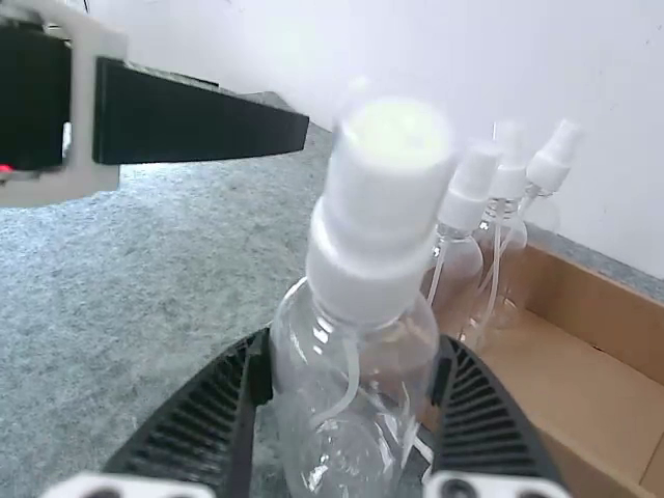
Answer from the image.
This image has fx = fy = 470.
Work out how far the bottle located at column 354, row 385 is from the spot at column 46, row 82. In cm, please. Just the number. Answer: 9.5
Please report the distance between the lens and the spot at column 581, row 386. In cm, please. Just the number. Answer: 28.5
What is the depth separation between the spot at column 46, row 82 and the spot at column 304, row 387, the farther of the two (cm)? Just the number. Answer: 2.6
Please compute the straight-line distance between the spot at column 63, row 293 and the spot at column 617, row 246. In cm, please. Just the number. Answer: 48.6
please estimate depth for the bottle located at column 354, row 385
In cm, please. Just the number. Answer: 11.7
